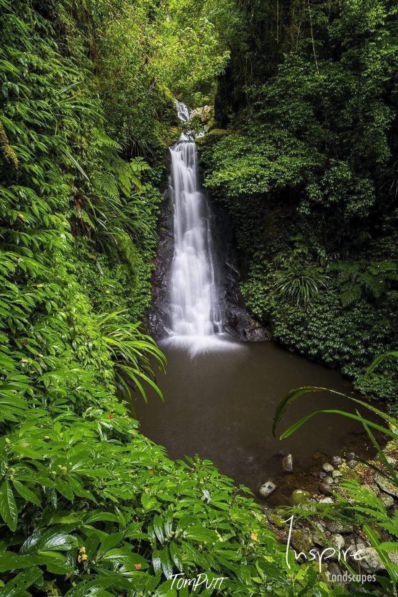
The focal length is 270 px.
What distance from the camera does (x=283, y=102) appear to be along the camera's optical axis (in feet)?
21.2

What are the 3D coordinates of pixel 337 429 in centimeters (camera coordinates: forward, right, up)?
(434, 224, -213)

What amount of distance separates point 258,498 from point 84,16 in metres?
6.93

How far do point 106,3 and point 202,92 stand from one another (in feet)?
32.1

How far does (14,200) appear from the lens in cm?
208

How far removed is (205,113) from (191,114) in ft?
3.00

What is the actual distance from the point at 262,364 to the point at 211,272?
10.9 ft

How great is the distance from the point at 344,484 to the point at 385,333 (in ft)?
17.8

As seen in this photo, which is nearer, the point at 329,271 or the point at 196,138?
the point at 329,271

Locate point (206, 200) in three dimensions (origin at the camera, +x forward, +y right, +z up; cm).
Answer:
(852, 25, 312)

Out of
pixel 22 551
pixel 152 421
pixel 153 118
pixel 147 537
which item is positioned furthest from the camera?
pixel 153 118

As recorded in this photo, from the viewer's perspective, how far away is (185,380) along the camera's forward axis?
5.26 meters

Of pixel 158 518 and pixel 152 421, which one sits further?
pixel 152 421

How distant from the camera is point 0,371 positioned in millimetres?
1265

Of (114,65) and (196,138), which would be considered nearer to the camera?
(114,65)

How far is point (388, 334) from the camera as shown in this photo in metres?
5.52

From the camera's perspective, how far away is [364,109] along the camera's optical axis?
5797 mm

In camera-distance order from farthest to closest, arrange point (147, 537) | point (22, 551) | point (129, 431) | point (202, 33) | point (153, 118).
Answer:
1. point (153, 118)
2. point (202, 33)
3. point (129, 431)
4. point (147, 537)
5. point (22, 551)

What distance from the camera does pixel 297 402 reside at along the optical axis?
4.91m

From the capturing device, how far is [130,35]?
185 inches

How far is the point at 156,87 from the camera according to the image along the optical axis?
6113 millimetres

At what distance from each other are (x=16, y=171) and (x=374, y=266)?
22.4 feet

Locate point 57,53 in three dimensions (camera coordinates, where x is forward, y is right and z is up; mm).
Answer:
(3184, -1690, 2915)
